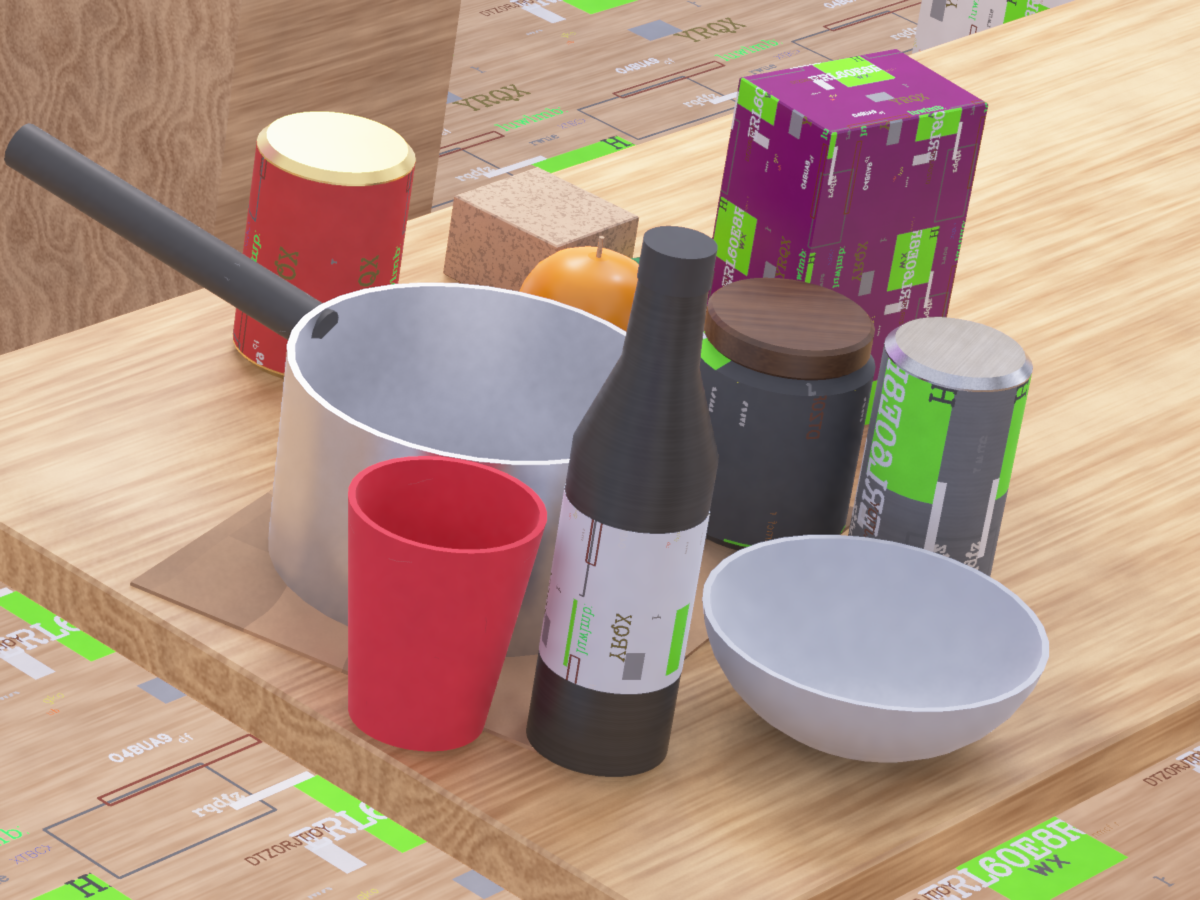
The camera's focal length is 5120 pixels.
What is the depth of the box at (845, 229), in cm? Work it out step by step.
Physical span: about 11.8 cm
Endpoints: (718, 205), (959, 252)
Span in the image = sqrt((959 - 718)^2 + (252 - 205)^2) = 246 px
Depth = focal length * physical span / span in the image = 5120 * 11.8 / 246 = 245.6 cm
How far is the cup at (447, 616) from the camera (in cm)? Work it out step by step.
Physical span: about 12.1 cm
Endpoints: (447, 458), (447, 749)
Span in the image = 749 - 458 = 291 px
Depth = focal length * physical span / span in the image = 5120 * 12.1 / 291 = 212.9 cm
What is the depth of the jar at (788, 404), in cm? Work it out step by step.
Physical span: about 11.7 cm
Endpoints: (785, 279), (792, 536)
Span in the image = sqrt((792 - 785)^2 + (536 - 279)^2) = 257 px
Depth = focal length * physical span / span in the image = 5120 * 11.7 / 257 = 233.1 cm
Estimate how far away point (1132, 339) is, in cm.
256.8
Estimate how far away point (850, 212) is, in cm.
236.2
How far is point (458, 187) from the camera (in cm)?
422.7
